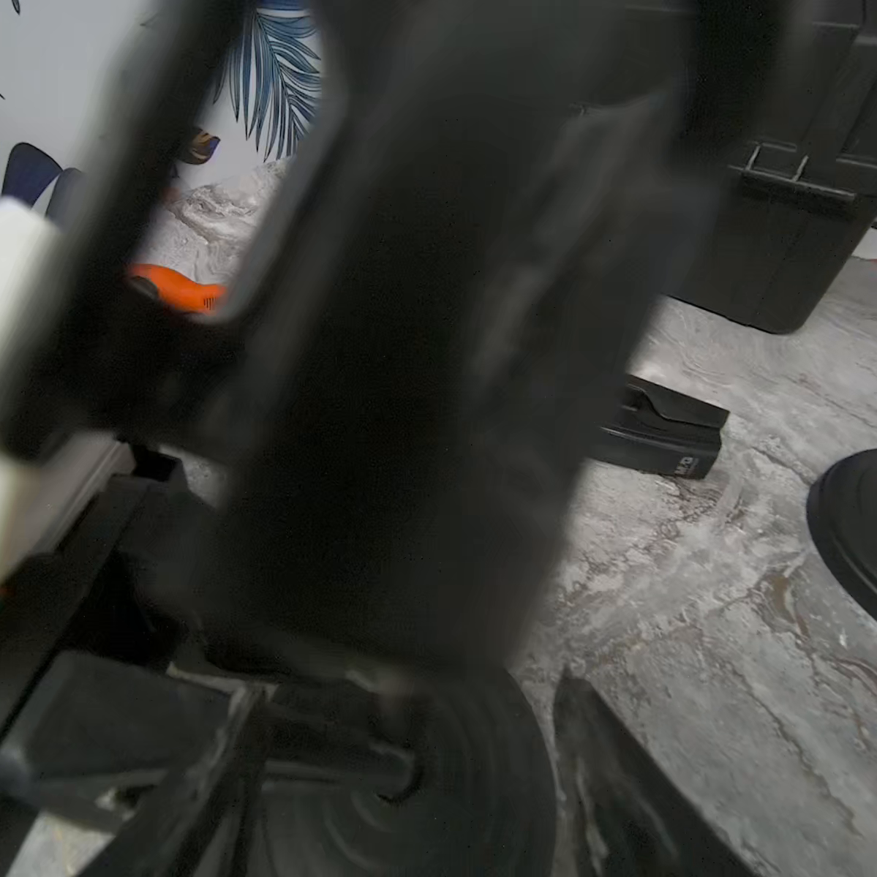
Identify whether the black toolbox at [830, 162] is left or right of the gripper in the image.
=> right
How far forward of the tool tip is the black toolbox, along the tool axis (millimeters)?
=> 254
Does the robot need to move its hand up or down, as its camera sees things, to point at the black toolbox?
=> up
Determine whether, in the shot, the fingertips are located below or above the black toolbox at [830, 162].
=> below
